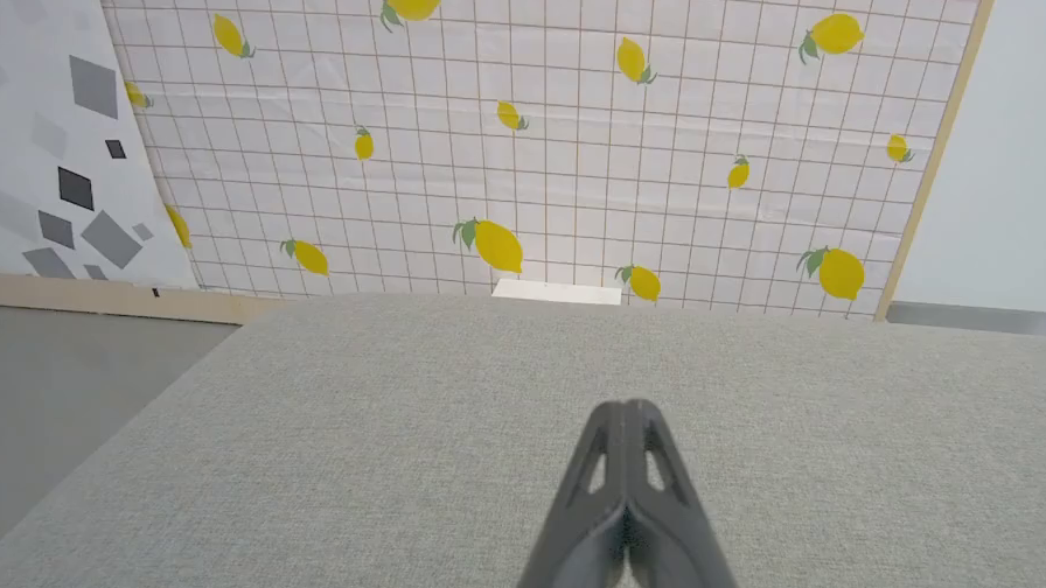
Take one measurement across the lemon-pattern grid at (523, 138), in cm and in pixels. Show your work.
Real size ≈ 126.5 cm
Opposite edges: (140, 124), (929, 153)
Size in pixels = √((929 - 140)² + (153 - 124)²) = 790 px
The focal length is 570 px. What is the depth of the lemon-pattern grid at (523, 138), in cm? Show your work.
Depth = focal length × real size / size in pixels = 570 × 126.5 / 790 = 91.3 cm
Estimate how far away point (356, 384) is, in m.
0.374
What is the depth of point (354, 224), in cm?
98.3
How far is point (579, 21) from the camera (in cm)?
79.3
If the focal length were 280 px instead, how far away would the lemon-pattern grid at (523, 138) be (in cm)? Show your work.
Depth = focal length × real size / size in pixels = 280 × 126.5 / 790 = 44.8 cm
